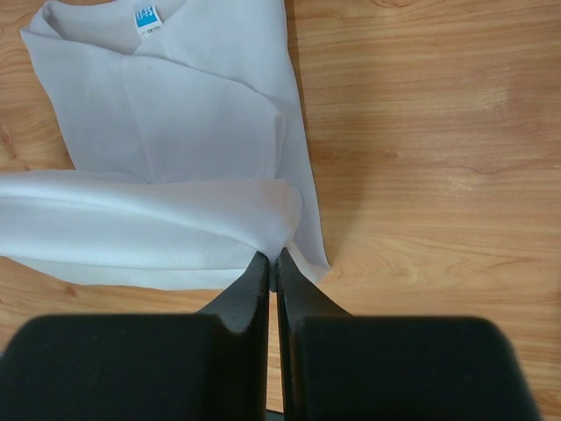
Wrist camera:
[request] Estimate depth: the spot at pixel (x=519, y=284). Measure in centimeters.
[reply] 23.4
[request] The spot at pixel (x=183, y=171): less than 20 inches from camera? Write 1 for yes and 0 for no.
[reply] 1
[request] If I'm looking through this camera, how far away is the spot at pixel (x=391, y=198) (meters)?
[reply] 0.242
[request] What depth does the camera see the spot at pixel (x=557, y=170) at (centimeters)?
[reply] 20.6
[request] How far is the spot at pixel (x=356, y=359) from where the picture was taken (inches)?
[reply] 1.2
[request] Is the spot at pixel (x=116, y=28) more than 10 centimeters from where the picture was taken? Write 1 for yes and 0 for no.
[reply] 1
